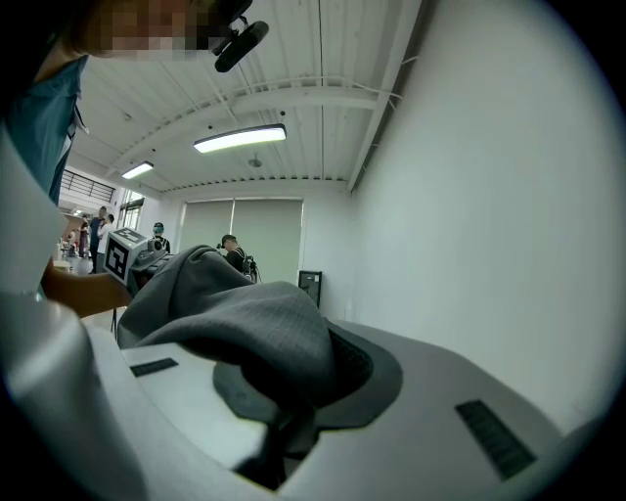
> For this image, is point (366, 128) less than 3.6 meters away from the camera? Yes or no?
Yes.
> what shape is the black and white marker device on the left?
it's boxy, with flat faces that have square patterns on them.
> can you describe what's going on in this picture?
it's a fisheye view inside a bright room with white walls, with a dark grey cloth bunched up close to the camera. someone in a teal top leans in from the left with a patterned marker device near their hand. more people are in the background.
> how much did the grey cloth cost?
there's no way to tell the cloth's price from this photo.
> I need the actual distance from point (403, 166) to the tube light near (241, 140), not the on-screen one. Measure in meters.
1.68 meters.
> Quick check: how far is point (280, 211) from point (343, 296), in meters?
2.22 meters.
